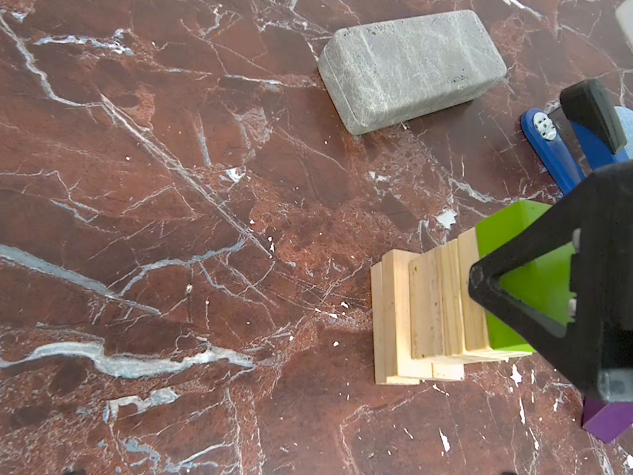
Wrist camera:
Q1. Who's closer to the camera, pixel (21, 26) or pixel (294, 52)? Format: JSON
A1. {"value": "pixel (21, 26)"}

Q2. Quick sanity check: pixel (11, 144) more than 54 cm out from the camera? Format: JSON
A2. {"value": false}

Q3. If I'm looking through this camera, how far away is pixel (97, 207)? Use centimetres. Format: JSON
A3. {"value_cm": 22.5}

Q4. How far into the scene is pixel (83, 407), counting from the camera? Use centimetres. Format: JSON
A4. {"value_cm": 19.0}

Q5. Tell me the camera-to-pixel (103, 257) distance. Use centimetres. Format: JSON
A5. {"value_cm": 21.8}

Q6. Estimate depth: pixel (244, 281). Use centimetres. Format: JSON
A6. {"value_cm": 24.6}

